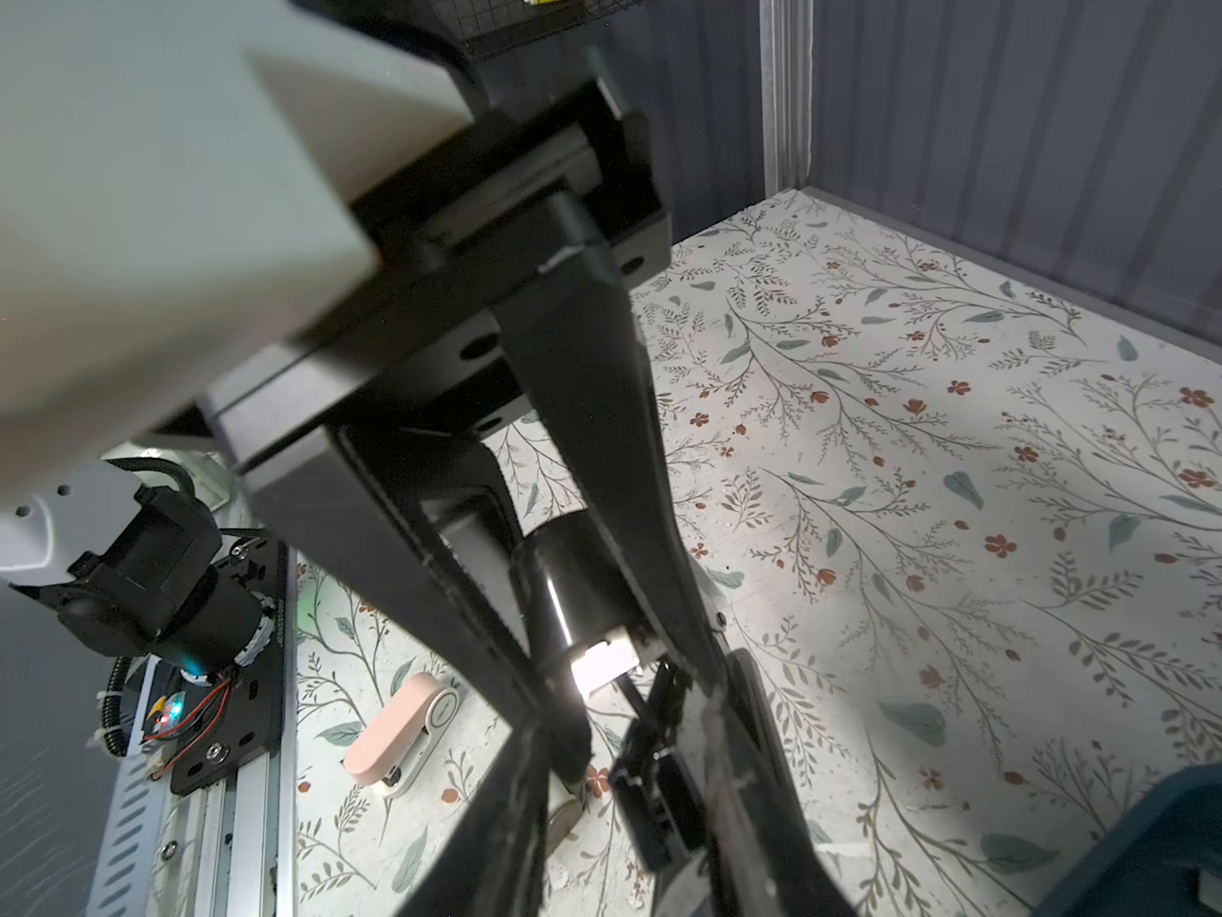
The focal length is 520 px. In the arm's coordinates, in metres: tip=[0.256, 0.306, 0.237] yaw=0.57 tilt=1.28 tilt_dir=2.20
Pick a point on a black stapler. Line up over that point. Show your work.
Black stapler: pixel (557, 584)
Spot straight below the gripper: (717, 911)
Gap right in the image ≈ -0.009 m
Gap up in the image ≈ 0.021 m
Image right, in the arm's axes = (cos(yaw), sin(yaw)) = (cos(0.57), sin(0.57)) = (0.842, 0.540)
Image up, in the arm's axes = (-sin(yaw), cos(yaw)) = (-0.540, 0.842)
Move = gap right × image right + gap up × image up = -0.009 × (0.842, 0.540) + 0.021 × (-0.540, 0.842) = (-0.019, 0.013) m
New position = tip + move = (0.256, 0.306) + (-0.019, 0.013) = (0.237, 0.319) m
Length of the move = √((-0.019)² + 0.013²) = 0.023 m
Lined up already (within 0.02 m)? 0.023 ≥ 0.02, so no
